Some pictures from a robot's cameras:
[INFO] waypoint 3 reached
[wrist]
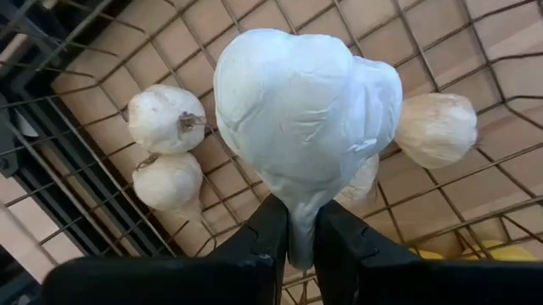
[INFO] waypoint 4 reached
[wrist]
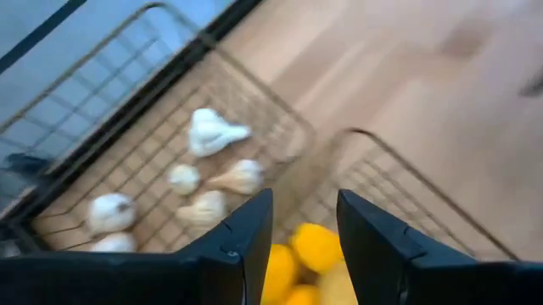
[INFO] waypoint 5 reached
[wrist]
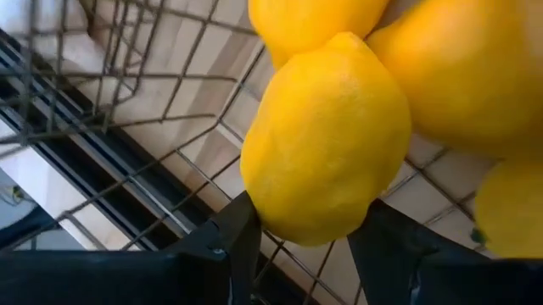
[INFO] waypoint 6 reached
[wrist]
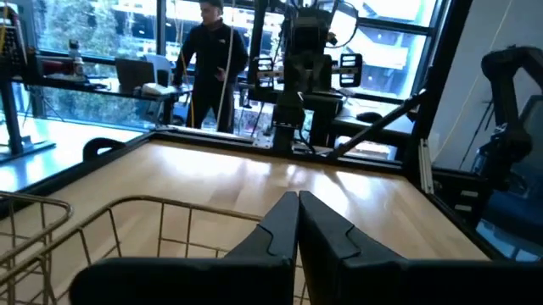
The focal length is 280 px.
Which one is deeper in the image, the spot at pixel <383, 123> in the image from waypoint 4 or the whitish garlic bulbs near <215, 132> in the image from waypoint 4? The spot at pixel <383, 123> in the image from waypoint 4.
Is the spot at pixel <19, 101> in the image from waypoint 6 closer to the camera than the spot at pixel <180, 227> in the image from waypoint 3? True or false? False.
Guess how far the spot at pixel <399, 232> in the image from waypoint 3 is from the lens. About 207 mm.
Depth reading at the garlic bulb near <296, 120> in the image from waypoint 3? About 75 mm.
